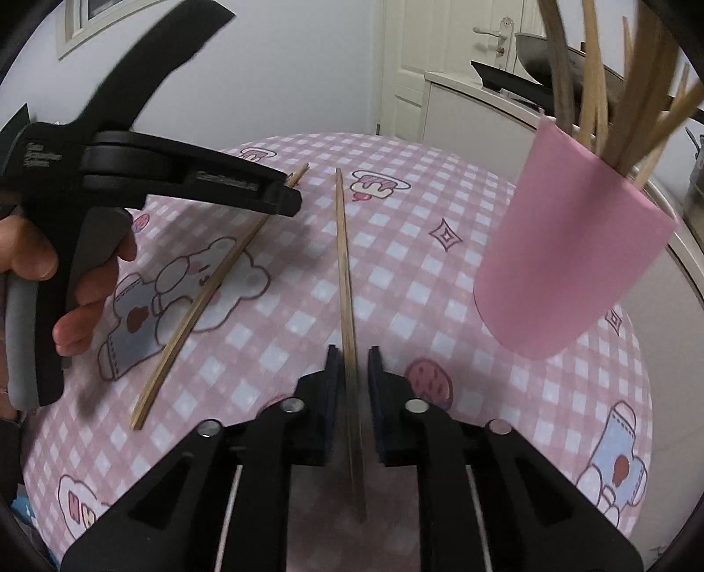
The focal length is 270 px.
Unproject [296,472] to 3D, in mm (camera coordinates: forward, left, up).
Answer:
(96, 23, -80)

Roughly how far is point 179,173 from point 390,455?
12.4 cm

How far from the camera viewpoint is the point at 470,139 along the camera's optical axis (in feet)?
1.281

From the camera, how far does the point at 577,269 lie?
3.10 inches

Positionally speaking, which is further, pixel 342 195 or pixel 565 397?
pixel 342 195

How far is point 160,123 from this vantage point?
0.950 meters

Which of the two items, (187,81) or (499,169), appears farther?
(187,81)

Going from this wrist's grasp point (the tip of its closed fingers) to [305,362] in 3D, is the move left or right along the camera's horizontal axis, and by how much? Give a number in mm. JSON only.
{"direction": "left", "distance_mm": 23}

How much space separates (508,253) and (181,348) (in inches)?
7.06

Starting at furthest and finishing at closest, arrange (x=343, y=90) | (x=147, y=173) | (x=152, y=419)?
(x=343, y=90) > (x=152, y=419) > (x=147, y=173)

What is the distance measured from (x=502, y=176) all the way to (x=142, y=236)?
1.591 feet

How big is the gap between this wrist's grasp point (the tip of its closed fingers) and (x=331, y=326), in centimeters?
2.3

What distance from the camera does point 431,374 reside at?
0.408 ft

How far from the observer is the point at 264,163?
25.6 centimetres

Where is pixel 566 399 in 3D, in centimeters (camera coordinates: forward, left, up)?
(10.8, -12.4, -6.4)

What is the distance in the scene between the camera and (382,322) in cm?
14.2

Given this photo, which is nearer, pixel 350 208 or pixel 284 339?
pixel 284 339

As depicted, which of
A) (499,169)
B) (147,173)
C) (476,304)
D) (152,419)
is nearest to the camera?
(147,173)

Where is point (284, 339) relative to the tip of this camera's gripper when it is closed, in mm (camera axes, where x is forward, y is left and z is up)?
(7, 35, 10)

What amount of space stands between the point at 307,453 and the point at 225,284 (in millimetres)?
124

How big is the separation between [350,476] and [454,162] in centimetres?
29.8

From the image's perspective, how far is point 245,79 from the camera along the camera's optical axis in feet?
3.310

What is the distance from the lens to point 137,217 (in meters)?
0.207

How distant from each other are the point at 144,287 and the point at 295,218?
12.5cm

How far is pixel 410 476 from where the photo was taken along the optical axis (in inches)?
3.73

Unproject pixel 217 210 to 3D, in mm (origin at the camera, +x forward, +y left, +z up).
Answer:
(206, 113, 65)

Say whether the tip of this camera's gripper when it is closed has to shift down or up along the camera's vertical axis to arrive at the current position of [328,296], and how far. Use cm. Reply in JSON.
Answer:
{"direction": "up", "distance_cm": 3.1}
